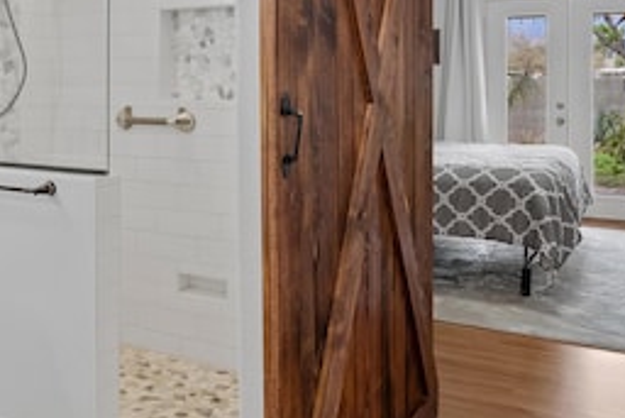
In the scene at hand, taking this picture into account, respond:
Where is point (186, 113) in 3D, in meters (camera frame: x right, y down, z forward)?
(-0.55, -0.41, 3.24)

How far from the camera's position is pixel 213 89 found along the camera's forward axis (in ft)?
10.7

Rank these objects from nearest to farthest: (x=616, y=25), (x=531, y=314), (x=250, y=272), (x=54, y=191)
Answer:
(x=250, y=272)
(x=54, y=191)
(x=531, y=314)
(x=616, y=25)

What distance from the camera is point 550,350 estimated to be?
3.90m

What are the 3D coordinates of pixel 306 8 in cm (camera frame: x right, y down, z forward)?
(-2, -48, 179)

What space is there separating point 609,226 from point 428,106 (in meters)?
4.92

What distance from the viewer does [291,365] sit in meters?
1.83

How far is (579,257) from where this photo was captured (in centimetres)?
586

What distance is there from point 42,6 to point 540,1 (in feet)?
18.4

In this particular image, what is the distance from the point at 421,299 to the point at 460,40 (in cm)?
524

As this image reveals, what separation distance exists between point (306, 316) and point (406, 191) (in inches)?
34.8

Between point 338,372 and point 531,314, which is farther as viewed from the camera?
point 531,314

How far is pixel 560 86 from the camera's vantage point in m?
7.40

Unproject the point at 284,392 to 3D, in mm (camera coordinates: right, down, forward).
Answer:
(-72, 400, 1802)

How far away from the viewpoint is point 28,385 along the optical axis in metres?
2.70

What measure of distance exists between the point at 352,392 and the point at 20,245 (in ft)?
4.11

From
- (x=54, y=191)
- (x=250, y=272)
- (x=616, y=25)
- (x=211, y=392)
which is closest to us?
(x=250, y=272)

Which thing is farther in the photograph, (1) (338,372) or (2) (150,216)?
(2) (150,216)

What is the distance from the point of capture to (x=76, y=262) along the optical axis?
101 inches

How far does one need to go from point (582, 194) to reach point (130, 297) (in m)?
3.41

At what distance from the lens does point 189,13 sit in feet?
10.7

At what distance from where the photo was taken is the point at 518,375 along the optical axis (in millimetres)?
3580

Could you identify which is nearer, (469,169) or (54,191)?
(54,191)
